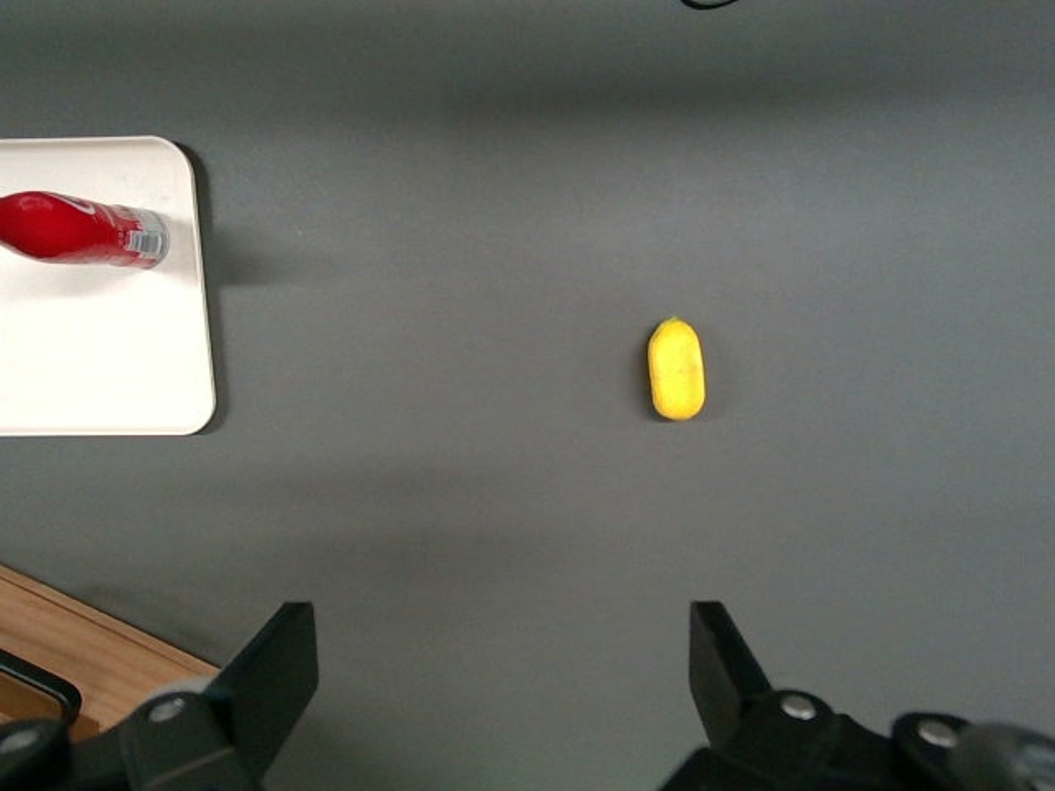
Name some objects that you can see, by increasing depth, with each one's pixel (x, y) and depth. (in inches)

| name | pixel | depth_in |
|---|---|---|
| red bottle | [46, 226] | 17.8 |
| yellow toy corn | [675, 351] | 20.7 |
| white tray | [86, 350] | 23.2 |

